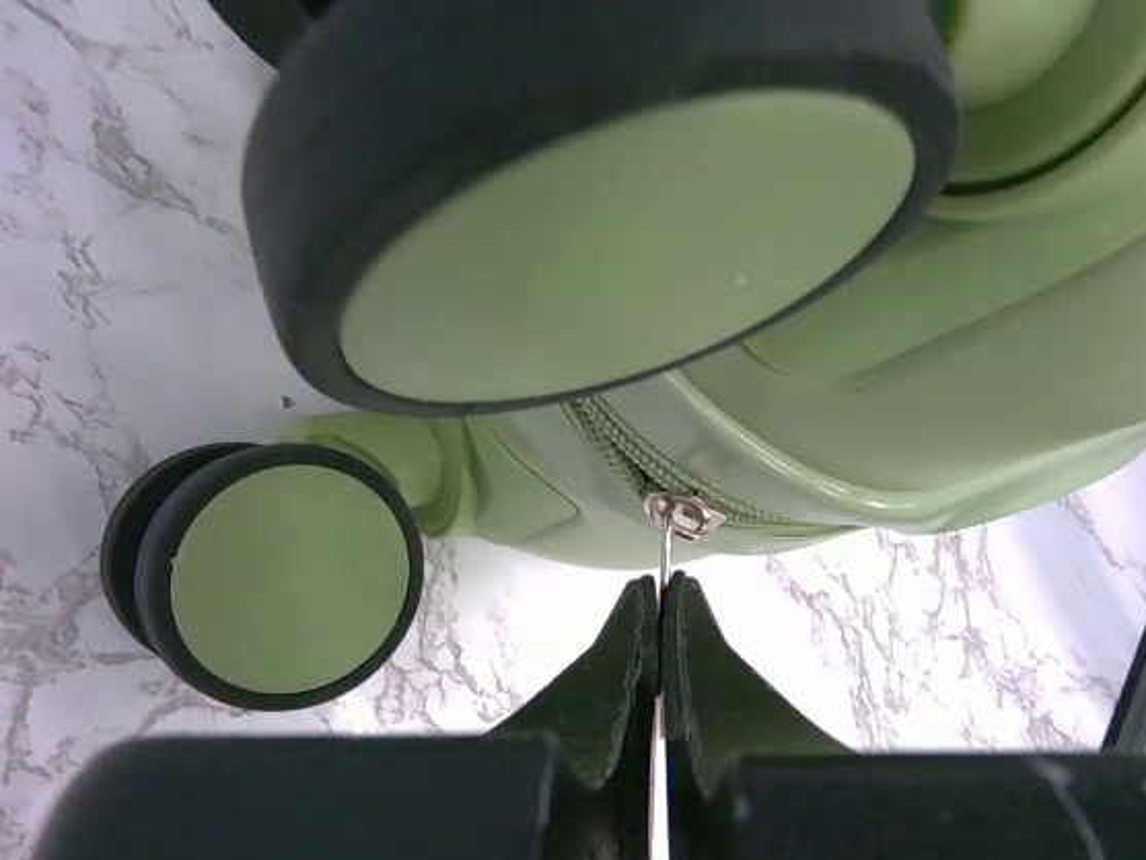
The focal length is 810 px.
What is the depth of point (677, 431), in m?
0.132
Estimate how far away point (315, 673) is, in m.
0.160
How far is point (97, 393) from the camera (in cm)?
19.3
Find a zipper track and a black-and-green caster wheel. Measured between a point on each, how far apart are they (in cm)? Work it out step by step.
Zipper track: at (642, 468), depth ≈ 14.6 cm
Black-and-green caster wheel: at (262, 566), depth ≈ 15.3 cm
Offset in the image plane ≈ 7.5 cm
Depth offset = 15.3 - 14.6 = 0.7 cm
Straight-line distance = √(offset in the image plane² + depth offset²) = √(7.5² + 0.7²) = 7.5 cm
